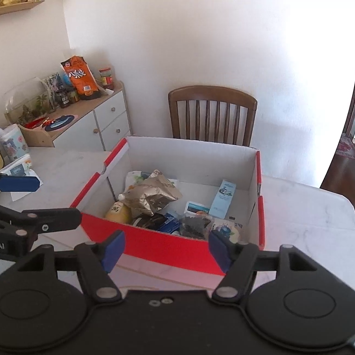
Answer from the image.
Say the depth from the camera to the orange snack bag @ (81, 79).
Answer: 891 mm
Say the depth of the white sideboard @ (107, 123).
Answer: 1006 mm
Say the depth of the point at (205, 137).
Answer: 1148 mm
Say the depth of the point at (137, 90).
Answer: 1101 mm
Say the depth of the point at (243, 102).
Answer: 922 mm
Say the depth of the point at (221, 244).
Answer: 101 mm
